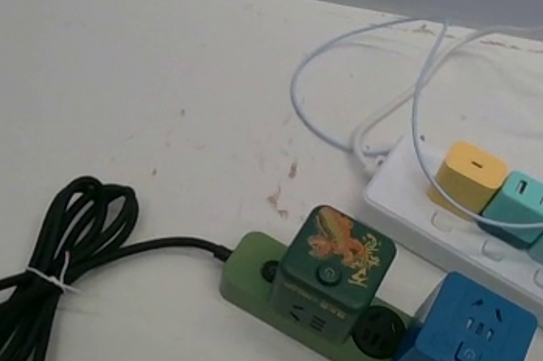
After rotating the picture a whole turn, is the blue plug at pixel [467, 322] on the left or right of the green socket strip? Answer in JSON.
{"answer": "right"}
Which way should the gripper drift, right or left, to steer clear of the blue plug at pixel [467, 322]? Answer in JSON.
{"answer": "left"}
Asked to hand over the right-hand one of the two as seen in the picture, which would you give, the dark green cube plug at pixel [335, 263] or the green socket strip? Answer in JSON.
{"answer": "the dark green cube plug"}
